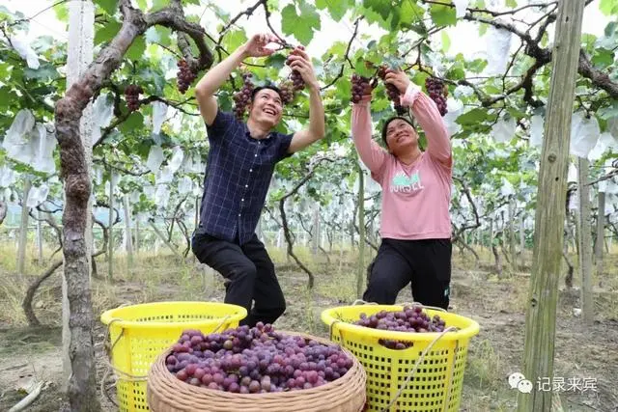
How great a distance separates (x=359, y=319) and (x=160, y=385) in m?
0.85

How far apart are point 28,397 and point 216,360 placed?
5.75ft

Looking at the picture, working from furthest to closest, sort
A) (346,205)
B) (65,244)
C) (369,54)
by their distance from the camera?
(346,205), (369,54), (65,244)

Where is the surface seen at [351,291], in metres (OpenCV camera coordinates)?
(0.59, 1.21, 7.17)

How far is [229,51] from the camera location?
3031mm

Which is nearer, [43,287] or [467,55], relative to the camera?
[467,55]

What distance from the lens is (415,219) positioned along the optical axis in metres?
2.53

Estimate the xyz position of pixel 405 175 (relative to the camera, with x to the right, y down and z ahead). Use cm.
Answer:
(50, -16, 261)

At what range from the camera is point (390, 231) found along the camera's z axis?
2.58m

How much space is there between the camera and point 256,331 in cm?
162

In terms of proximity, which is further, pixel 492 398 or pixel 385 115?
pixel 385 115

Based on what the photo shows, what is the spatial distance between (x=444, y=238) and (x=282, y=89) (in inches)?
46.4

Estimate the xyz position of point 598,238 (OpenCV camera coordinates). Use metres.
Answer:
(5.65, 0.64, 9.90)

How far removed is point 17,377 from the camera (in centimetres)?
326

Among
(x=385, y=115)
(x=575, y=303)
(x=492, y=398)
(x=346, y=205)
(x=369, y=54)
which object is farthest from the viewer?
(x=346, y=205)

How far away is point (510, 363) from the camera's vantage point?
382 centimetres

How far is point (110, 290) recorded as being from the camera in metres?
6.22

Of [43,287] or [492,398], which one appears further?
[43,287]

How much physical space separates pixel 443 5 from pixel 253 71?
49.3 inches

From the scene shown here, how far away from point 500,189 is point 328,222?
1121 cm

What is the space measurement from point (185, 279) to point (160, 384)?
19.6 ft

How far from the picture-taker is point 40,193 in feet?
29.2

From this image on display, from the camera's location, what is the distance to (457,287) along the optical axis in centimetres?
846
